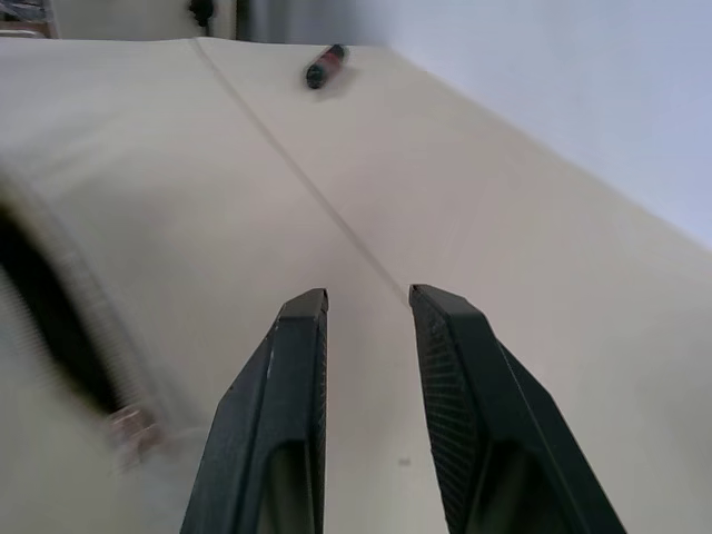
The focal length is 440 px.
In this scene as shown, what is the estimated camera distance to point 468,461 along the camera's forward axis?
0.205 ft

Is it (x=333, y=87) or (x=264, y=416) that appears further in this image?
(x=333, y=87)

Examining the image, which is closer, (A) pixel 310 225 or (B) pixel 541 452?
(B) pixel 541 452

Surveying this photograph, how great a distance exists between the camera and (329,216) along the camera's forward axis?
41.7cm

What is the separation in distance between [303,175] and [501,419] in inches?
16.66

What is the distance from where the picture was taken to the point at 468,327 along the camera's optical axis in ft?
0.243

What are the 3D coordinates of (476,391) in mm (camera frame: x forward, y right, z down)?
(63, 18, 18)

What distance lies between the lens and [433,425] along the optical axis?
0.262 feet

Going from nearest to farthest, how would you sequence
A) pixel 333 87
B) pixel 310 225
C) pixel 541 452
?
pixel 541 452 → pixel 310 225 → pixel 333 87

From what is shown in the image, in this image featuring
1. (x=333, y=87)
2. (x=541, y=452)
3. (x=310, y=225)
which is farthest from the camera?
(x=333, y=87)

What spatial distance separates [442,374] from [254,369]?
31 mm

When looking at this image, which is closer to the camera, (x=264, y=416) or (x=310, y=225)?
(x=264, y=416)

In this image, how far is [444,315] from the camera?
76mm

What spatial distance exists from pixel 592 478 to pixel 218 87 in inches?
24.87

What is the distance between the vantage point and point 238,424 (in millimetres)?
62

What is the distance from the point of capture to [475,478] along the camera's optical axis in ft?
0.203

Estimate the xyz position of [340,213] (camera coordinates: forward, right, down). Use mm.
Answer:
(423, -9, -52)

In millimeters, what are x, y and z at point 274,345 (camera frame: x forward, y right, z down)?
(72, -13, 13)

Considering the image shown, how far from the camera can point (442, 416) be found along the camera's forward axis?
0.074 meters

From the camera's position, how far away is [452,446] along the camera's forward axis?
0.069m

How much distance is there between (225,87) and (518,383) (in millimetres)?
619
